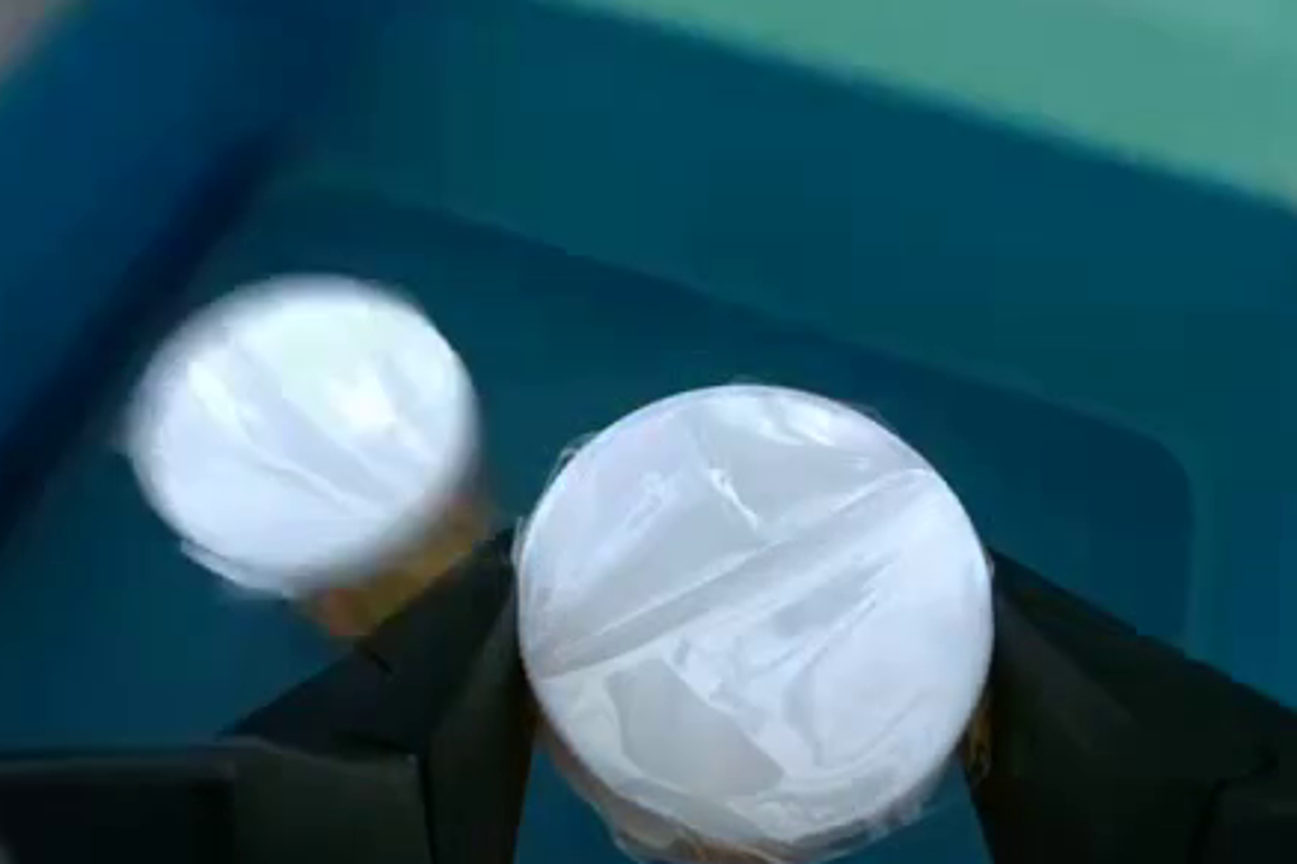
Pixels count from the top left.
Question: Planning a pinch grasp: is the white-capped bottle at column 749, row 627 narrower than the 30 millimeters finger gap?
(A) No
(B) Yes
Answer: (A)

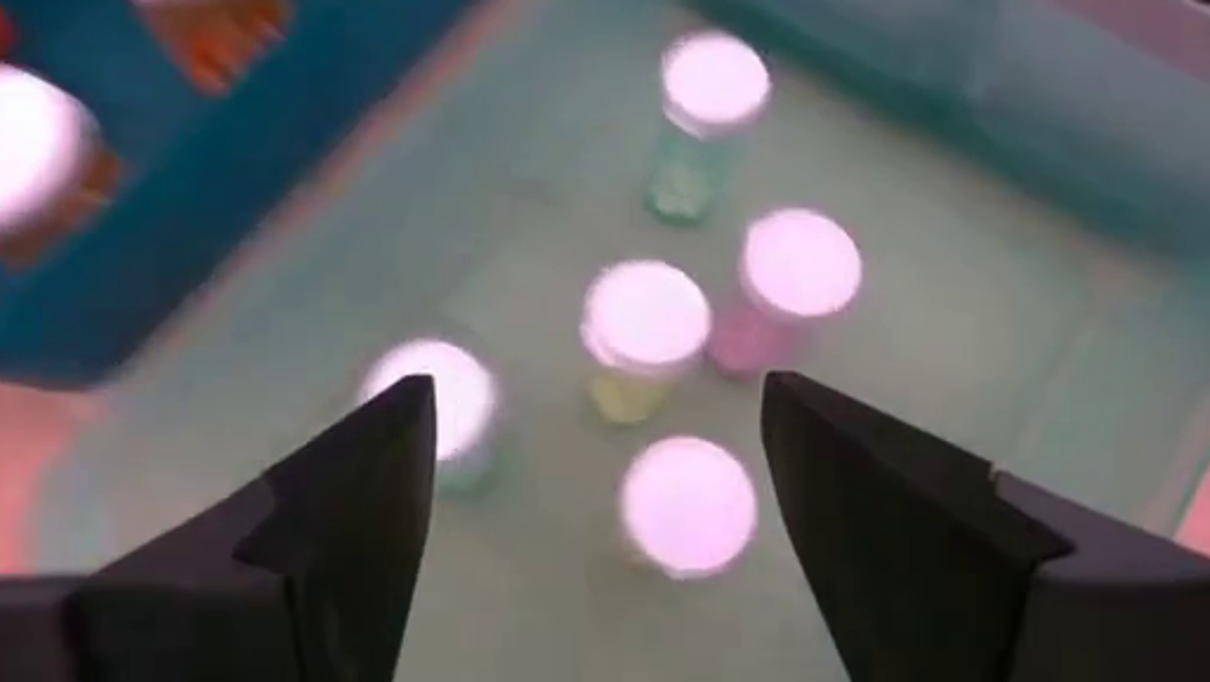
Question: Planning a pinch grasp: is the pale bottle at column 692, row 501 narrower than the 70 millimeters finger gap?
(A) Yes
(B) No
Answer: (A)

